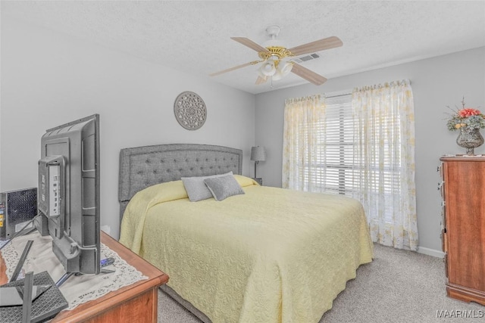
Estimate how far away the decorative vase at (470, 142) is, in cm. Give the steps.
Endpoints: (456, 141), (484, 141)
Real size: about 29.8 cm
Size in pixels = 484 - 456 = 28 px
Focal length: about 230 px
Distance = focal length * real size / size in pixels = 230 * 29.8 / 28 = 244.8 cm
